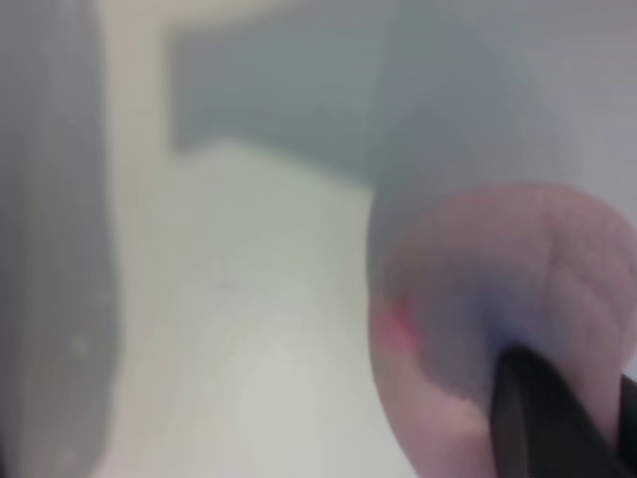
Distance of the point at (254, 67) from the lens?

About 0.114 m

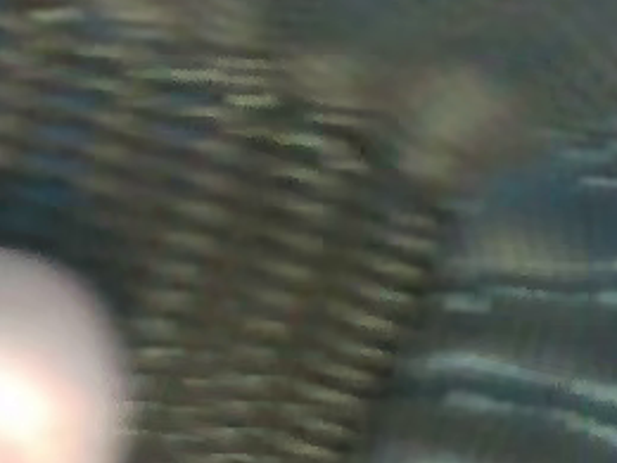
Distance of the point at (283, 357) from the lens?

About 0.248 m

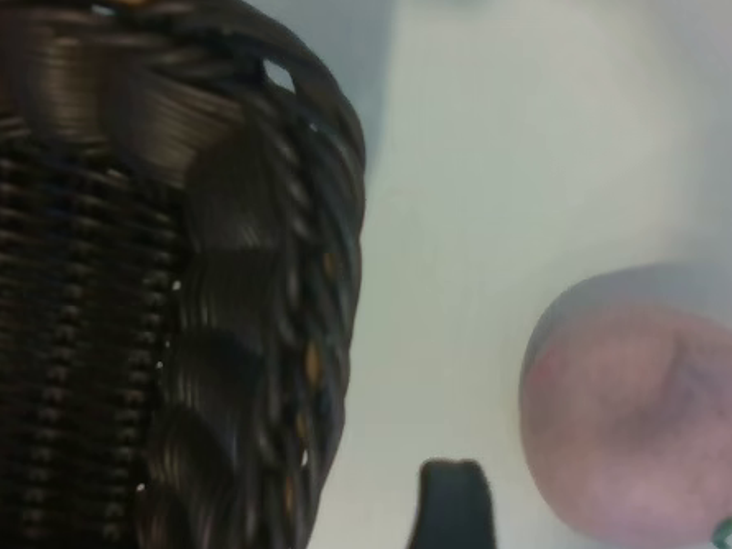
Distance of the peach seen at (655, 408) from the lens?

About 0.226 m

